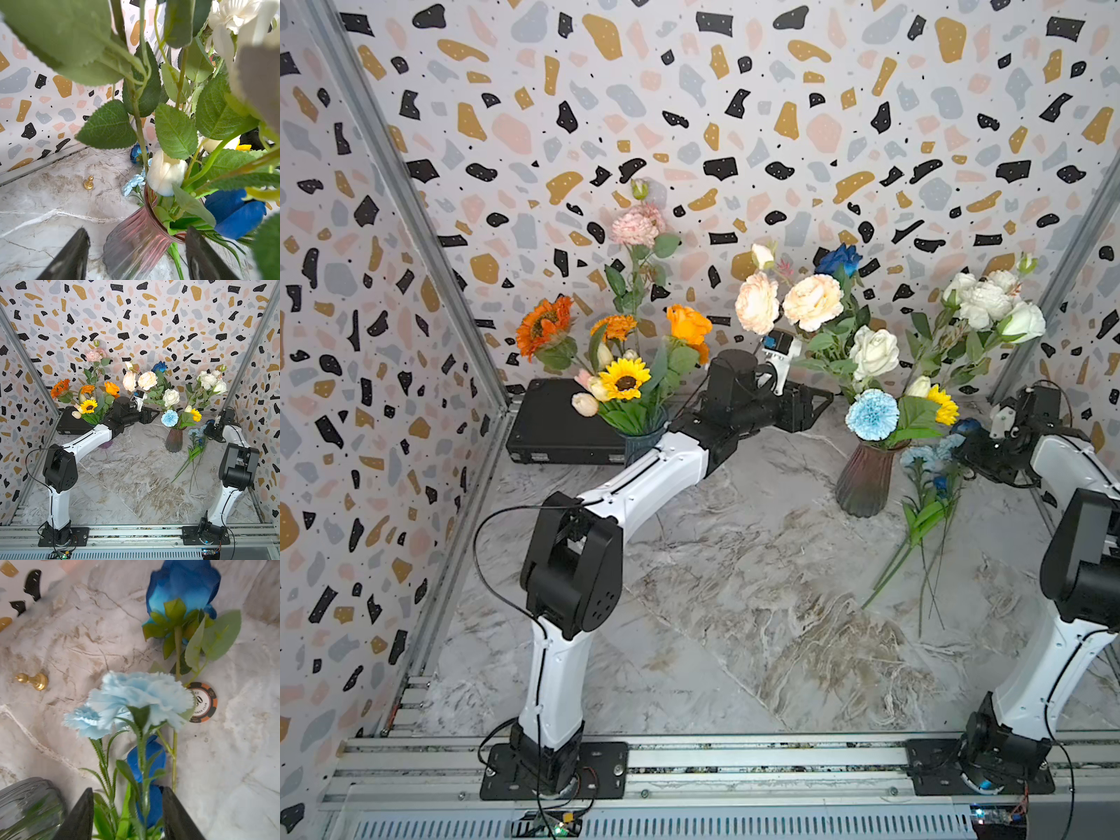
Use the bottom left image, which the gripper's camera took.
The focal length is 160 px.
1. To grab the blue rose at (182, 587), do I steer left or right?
right
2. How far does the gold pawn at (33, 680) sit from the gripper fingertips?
213 mm
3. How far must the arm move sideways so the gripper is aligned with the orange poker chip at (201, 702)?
right 75 mm
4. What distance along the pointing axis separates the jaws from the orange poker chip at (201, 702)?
89 mm
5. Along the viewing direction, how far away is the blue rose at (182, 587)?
129 mm
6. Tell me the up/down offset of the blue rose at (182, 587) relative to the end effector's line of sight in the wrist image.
up 107 mm
